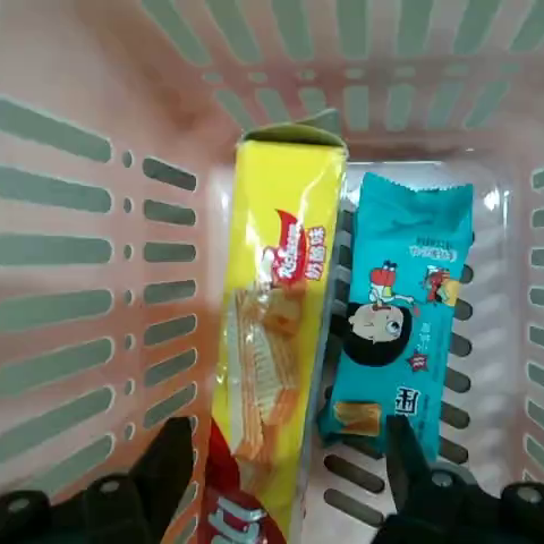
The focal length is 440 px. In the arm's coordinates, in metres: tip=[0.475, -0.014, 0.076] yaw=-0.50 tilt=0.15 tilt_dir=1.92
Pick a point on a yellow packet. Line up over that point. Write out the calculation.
Yellow packet: pixel (274, 340)
Going straight down, the gripper lands at: (291, 427)
Error right in the picture ≈ -0.001 m
Error up in the picture ≈ 0.035 m
Picture right, in the arm's axes = (cos(yaw), sin(yaw)) = (cos(-0.50), sin(-0.50)) = (0.878, -0.479)
Picture up, in the arm's axes = (-sin(yaw), cos(yaw)) = (0.479, 0.878)
Move = error right × picture right + error up × picture up = -0.001 × (0.878, -0.479) + 0.035 × (0.479, 0.878) = (0.016, 0.031) m
New position = tip + move = (0.475, -0.014) + (0.016, 0.031) = (0.491, 0.017) m
Distance to move = √(0.016² + 0.031²) = 0.035 m
Lined up before the move (within 0.02 m)? 0.035 ≥ 0.02, so no
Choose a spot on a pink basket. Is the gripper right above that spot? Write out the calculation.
Pink basket: pixel (88, 135)
Going straight down, the gripper lands at: (291, 427)
Error right in the picture ≈ -0.059 m
Error up in the picture ≈ 0.098 m
Picture right, in the arm's axes = (cos(yaw), sin(yaw)) = (cos(-0.50), sin(-0.50)) = (0.878, -0.479)
Picture up, in the arm's axes = (-sin(yaw), cos(yaw)) = (0.479, 0.878)
Move = error right × picture right + error up × picture up = -0.059 × (0.878, -0.479) + 0.098 × (0.479, 0.878) = (-0.005, 0.114) m
New position = tip + move = (0.475, -0.014) + (-0.005, 0.114) = (0.470, 0.100) m
Distance to move = √((-0.005)² + 0.114²) = 0.114 m
Lined up (within 0.02 m)? 0.114 ≥ 0.02, so no
